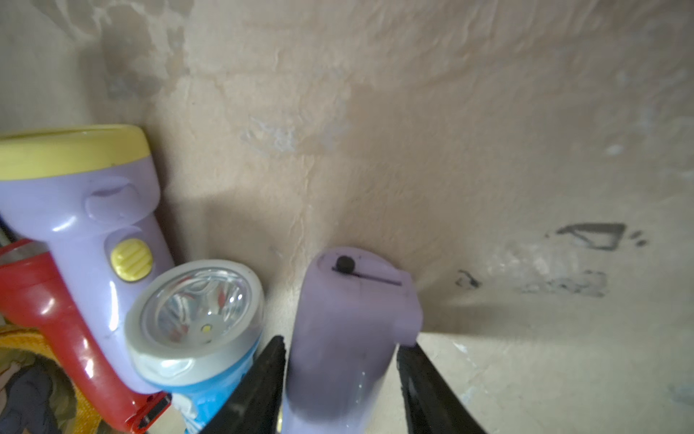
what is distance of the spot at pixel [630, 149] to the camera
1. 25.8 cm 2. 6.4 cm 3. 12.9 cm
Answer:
2
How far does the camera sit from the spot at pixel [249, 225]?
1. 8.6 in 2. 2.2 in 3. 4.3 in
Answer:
3
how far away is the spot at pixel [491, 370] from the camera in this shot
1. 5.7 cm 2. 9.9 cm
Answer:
2
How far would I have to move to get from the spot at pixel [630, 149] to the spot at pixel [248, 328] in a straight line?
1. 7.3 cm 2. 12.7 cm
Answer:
2
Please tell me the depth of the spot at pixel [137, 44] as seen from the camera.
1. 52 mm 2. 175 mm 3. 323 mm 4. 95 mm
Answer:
4
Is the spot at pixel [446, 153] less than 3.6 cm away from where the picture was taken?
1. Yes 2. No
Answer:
2
